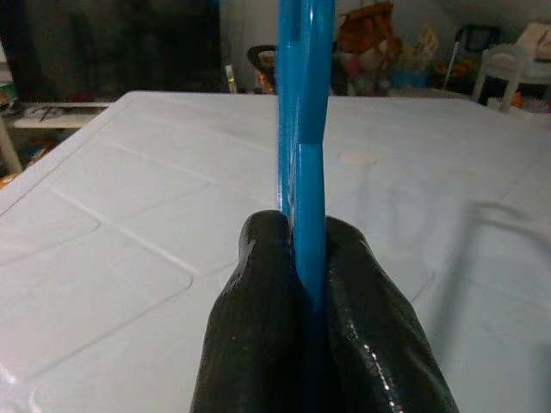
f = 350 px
The estimated depth of pixel [529, 261] from the camera is 27.2 centimeters.
The range from the camera to pixel [318, 121] is 7.5 centimeters.
Measured from the camera, the farther of pixel [158, 286] and pixel [298, 298] is pixel [158, 286].
The depth of pixel [158, 244] is 27.1 centimeters.
From the lens, pixel [293, 272] is about 6.9 centimeters away.
Looking through the camera, pixel [232, 157] is about 43.6 centimeters away.
